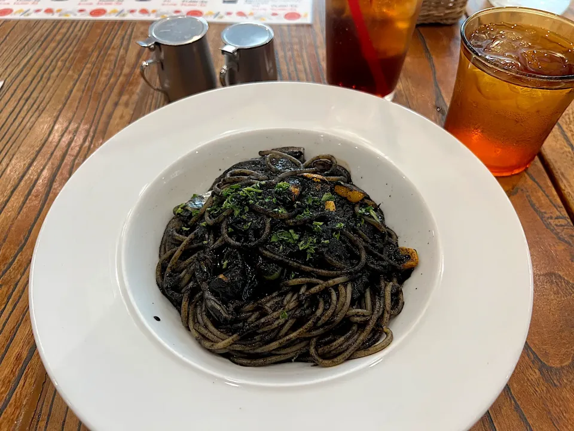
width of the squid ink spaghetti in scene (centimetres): 14.1
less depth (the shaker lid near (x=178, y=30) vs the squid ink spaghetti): squid ink spaghetti
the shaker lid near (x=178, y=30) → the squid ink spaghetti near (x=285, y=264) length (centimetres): 21.0
